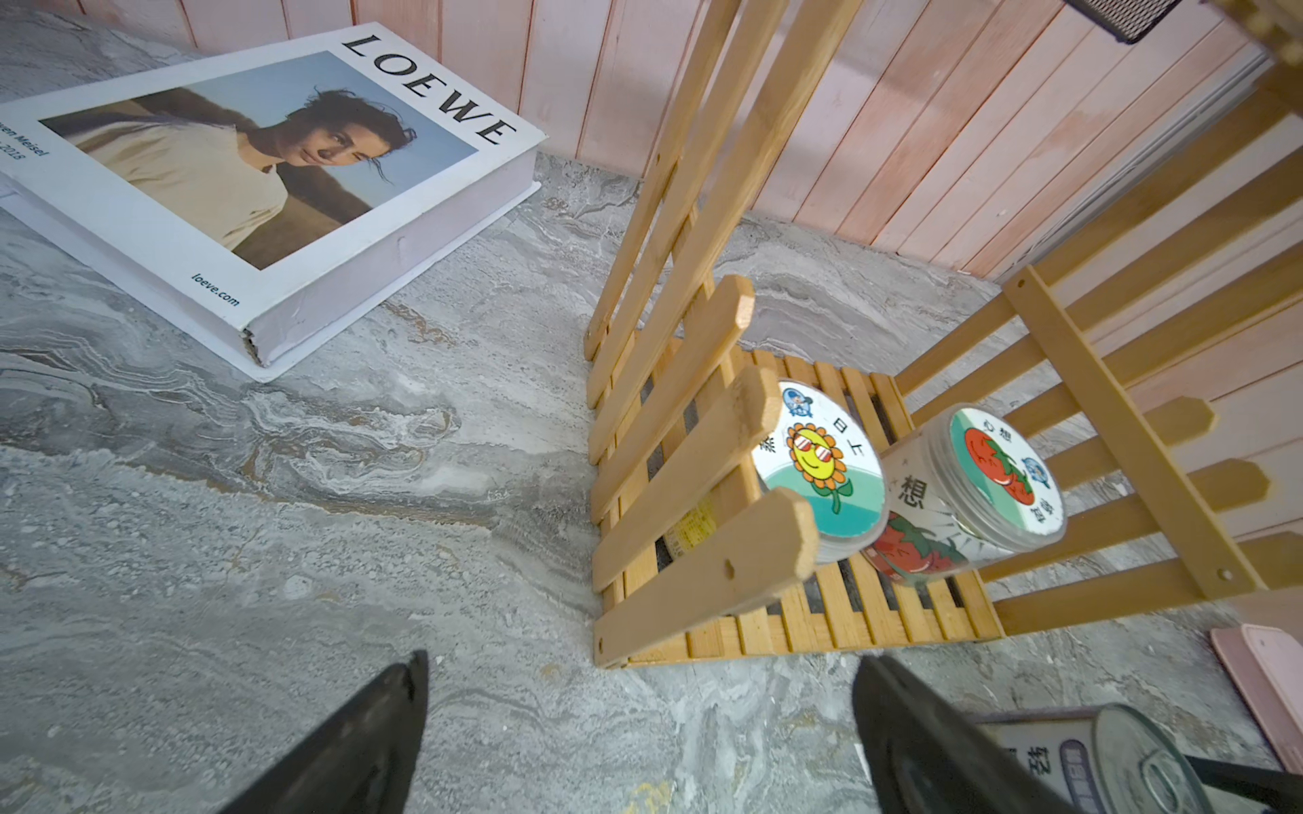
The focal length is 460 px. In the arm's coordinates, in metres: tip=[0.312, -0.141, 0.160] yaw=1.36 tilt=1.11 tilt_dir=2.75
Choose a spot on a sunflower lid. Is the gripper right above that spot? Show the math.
Sunflower lid: at (816, 456)
Where the gripper would land: (529, 721)
Error right in the image ~ 0.100 m
Error up in the image ~ 0.091 m
Image right, in the arm's axes = (cos(yaw), sin(yaw)) = (cos(1.36), sin(1.36)) = (0.209, 0.978)
Image up, in the arm's axes = (-sin(yaw), cos(yaw)) = (-0.978, 0.209)
Move = error right * image right + error up * image up = 0.100 * (0.209, 0.978) + 0.091 * (-0.978, 0.209) = (-0.068, 0.117) m
Target = tip + move = (0.312, -0.141) + (-0.068, 0.117) = (0.244, -0.024) m
Distance to move = sqrt((-0.068)**2 + 0.117**2) = 0.135 m
Lined up (within 0.02 m)? 0.135 >= 0.02, so no
